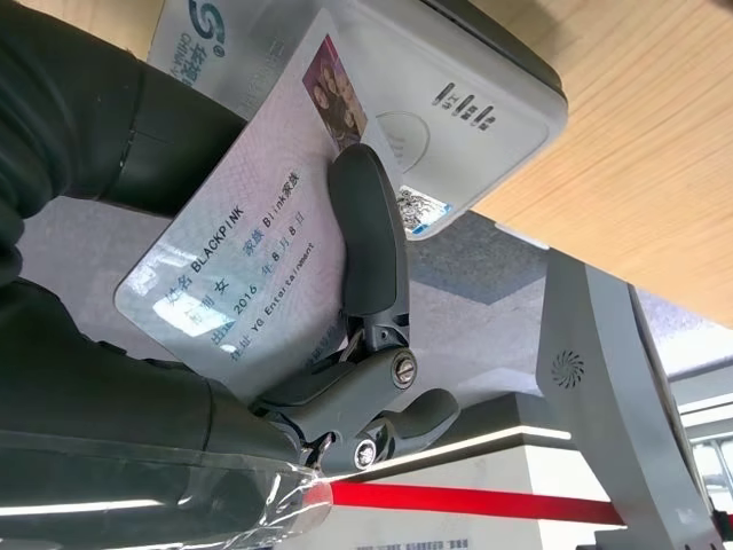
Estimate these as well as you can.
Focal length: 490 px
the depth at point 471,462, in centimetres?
311.1 centimetres, roughly.
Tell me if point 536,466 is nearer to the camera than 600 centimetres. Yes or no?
Yes.
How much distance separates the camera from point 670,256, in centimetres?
The camera is 30.0 centimetres from point 670,256.
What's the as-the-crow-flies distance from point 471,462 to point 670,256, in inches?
They're about 121.8 inches apart.
